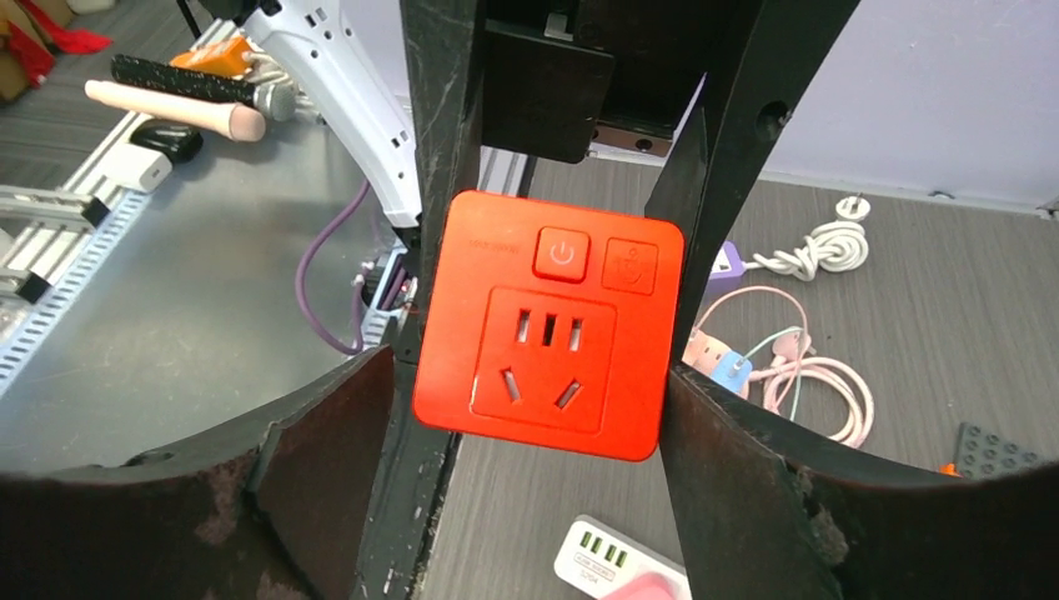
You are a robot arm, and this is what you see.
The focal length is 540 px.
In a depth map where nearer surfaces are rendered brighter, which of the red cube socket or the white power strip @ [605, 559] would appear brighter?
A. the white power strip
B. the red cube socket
B
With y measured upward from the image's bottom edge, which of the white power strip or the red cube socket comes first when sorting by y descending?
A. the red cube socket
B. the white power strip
A
